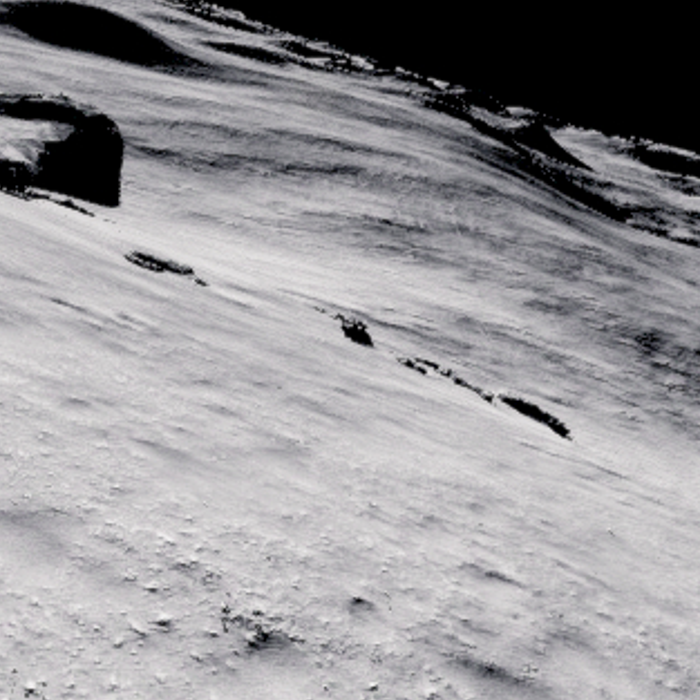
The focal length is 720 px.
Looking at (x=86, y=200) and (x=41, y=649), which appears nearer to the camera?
(x=41, y=649)

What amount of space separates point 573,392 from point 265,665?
26.2 metres

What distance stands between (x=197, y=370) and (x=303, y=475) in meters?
3.26

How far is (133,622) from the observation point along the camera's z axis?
5673 mm

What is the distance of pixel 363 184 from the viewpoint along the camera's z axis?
75.6 metres

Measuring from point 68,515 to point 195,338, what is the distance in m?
7.36

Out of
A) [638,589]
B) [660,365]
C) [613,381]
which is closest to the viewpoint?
[638,589]

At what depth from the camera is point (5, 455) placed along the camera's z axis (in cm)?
696

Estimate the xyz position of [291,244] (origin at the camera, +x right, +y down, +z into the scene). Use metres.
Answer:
(-3.78, -6.99, 45.94)

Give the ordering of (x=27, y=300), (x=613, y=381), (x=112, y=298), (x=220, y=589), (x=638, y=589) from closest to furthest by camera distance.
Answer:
1. (x=220, y=589)
2. (x=638, y=589)
3. (x=27, y=300)
4. (x=112, y=298)
5. (x=613, y=381)

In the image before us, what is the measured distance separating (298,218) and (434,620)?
50.8 metres

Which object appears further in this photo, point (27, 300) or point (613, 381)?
point (613, 381)

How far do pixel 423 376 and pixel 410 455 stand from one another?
838 cm

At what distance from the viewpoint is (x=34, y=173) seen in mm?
38170

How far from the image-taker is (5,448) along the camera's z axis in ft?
23.2

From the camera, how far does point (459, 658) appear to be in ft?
23.7

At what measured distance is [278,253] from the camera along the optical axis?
3984 cm

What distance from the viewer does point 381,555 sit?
8.51 m

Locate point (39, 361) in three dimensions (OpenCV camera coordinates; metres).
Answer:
(-4.09, 0.09, 9.55)

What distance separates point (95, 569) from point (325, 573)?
2425 millimetres

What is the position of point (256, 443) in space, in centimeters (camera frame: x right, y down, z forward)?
(-127, 120, 996)

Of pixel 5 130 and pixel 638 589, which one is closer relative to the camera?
pixel 638 589

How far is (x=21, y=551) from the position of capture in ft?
19.1
